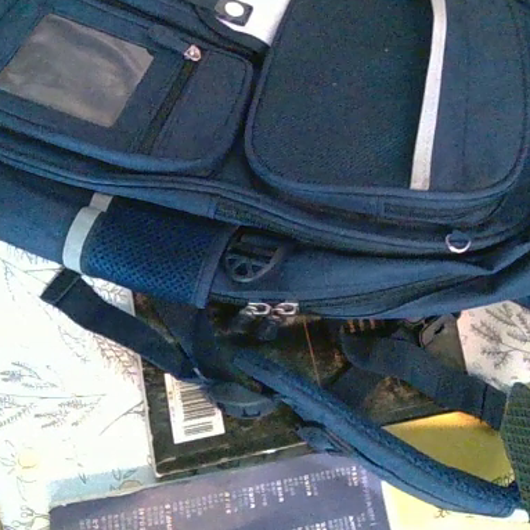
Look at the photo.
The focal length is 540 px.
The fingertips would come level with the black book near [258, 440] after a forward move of 6 inches.
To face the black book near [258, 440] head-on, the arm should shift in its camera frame down.
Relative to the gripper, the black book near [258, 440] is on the right.
